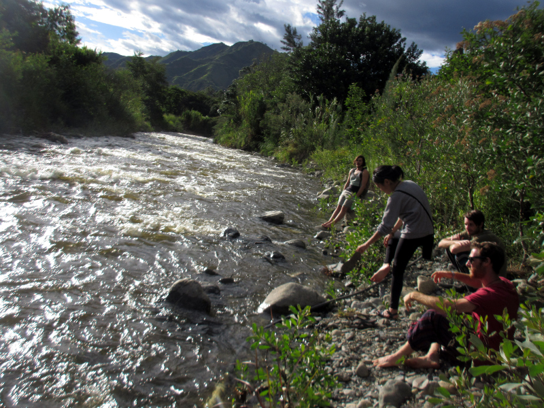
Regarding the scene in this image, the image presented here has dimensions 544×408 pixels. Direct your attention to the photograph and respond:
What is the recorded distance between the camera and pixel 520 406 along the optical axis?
46.0 inches

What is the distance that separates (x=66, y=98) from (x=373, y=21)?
2229 cm

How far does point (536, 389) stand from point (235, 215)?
671 cm

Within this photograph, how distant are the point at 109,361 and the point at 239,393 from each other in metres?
1.24

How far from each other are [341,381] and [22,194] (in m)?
7.58

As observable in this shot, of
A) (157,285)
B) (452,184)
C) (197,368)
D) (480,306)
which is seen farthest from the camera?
(452,184)

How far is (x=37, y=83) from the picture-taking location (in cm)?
1565

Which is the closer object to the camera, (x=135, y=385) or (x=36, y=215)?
(x=135, y=385)

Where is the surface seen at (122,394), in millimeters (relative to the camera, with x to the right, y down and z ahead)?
(-1213, 1543, 2561)

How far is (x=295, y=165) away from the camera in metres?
16.8

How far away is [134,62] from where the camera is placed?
4153 centimetres

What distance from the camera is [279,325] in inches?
74.4

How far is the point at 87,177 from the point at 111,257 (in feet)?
17.8

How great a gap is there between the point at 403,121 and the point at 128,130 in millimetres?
21447

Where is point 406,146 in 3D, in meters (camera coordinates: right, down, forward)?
(3.18, -1.35, 7.46)

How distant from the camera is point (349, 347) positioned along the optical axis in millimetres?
3145

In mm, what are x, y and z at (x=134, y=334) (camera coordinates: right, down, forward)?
(-1416, 1346, 3271)

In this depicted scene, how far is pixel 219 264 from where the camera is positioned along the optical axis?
513 cm

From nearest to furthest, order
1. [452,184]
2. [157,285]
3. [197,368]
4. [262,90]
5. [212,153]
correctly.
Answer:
[197,368] → [157,285] → [452,184] → [212,153] → [262,90]

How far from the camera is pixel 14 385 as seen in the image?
2.54m

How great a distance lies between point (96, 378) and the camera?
2686mm

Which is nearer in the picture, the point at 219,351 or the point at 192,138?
the point at 219,351

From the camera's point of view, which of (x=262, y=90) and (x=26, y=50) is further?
(x=262, y=90)
